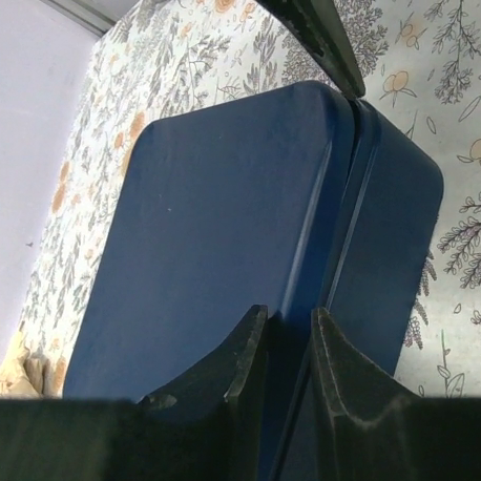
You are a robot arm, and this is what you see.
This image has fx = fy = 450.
<question>how far the blue box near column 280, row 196 from gripper fingers
Answer in centimeters. Use a full sentence.</question>
<answer>The distance separating the blue box from the fingertips is 4.2cm.</answer>
